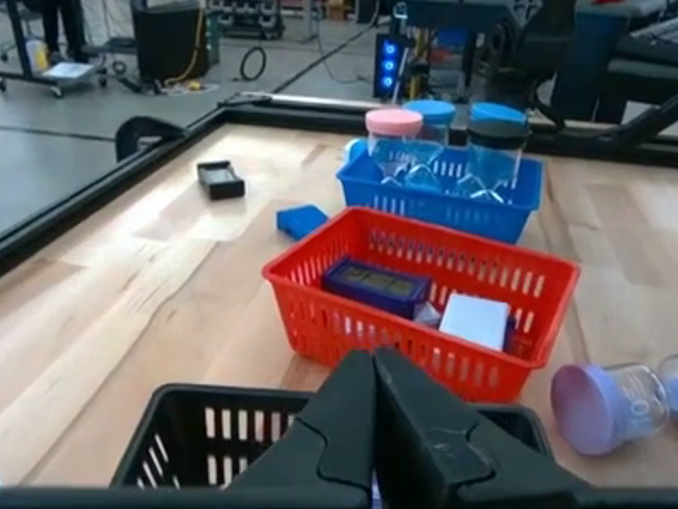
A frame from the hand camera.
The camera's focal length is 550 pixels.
Operator: Need depth of point [16, 192] from the camera.
Robot: 255.0 centimeters
Operator: What's the camera depth reading for point [480, 267]?
Robot: 35.3 centimeters
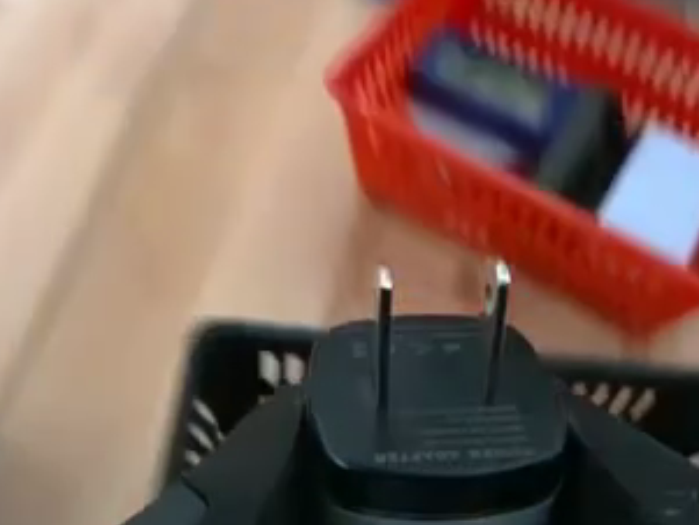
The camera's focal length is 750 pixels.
Operator: Need depth of the small black plug adapter seen at [435, 465] from the camera.
Robot: 7.5 centimeters
Operator: What's the camera depth reading for point [166, 317]?
Robot: 26.7 centimeters
